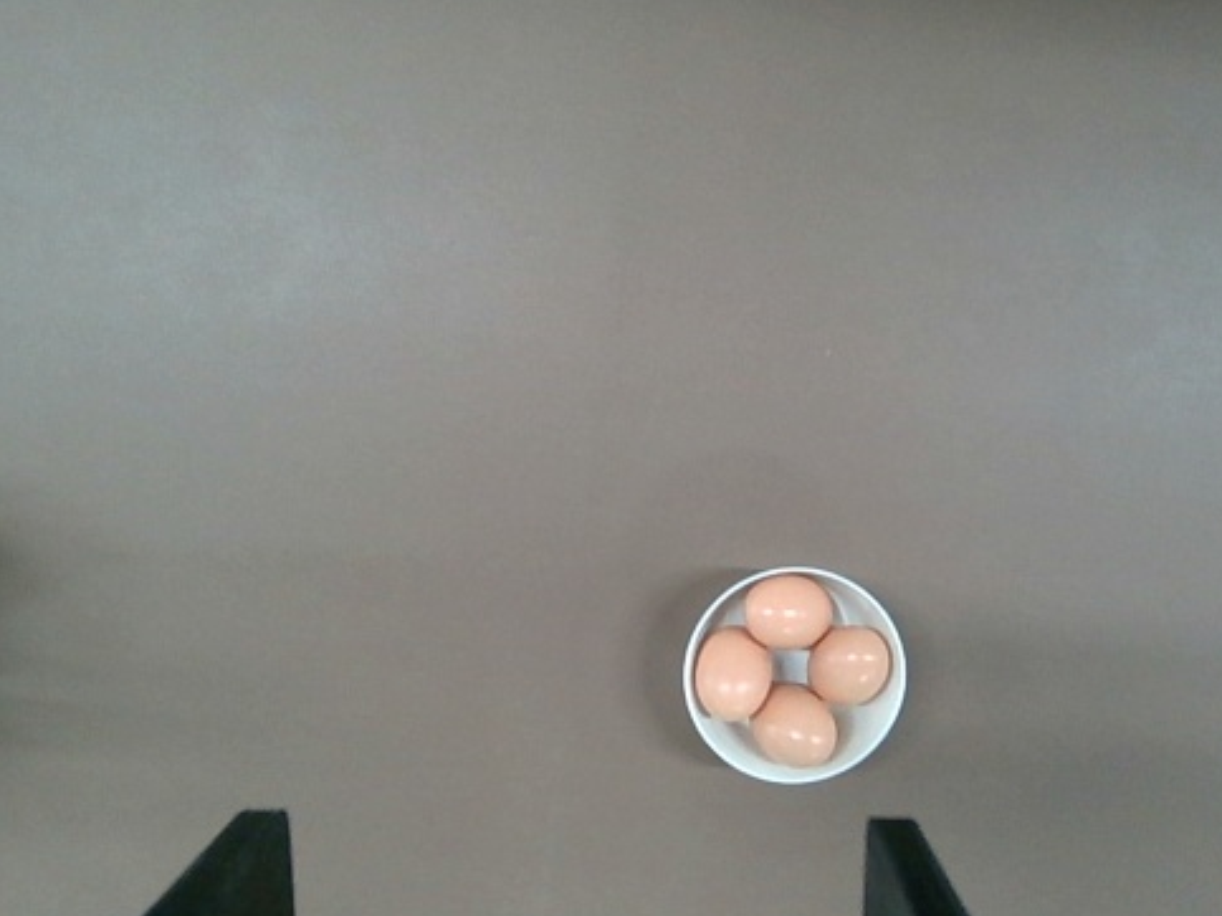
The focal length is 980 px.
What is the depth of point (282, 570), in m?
0.566
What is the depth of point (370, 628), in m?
0.569
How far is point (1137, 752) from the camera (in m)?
0.573
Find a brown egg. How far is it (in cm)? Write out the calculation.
Position in the image: (732, 666)
Edges: (732, 628), (732, 719)
Span in pixels = 719 - 628 = 91 px
Physical span ≈ 4.8 cm
Depth = focal length · physical span / span in pixels = 980 · 4.8 / 91 = 51.7 cm
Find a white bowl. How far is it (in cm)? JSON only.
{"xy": [861, 724], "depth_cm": 53.5}
